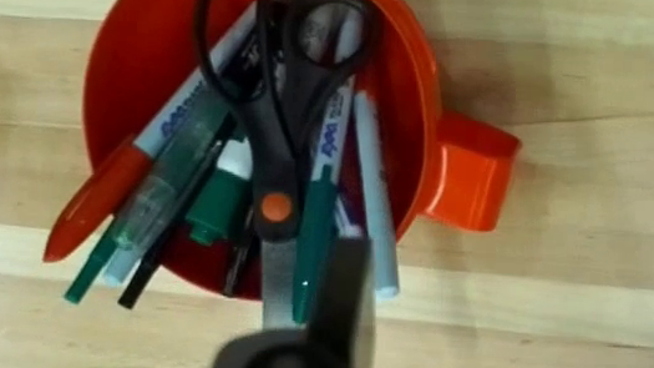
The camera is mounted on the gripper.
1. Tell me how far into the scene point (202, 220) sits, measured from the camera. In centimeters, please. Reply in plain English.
Depth: 35.3 cm.
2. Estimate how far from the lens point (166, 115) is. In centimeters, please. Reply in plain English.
Roughly 36.9 cm.
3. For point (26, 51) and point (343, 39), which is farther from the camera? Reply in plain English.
Point (26, 51) is more distant.
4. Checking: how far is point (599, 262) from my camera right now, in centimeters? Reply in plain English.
I'd estimate 38.9 cm.
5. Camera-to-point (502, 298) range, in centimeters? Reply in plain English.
Depth: 40.8 cm.
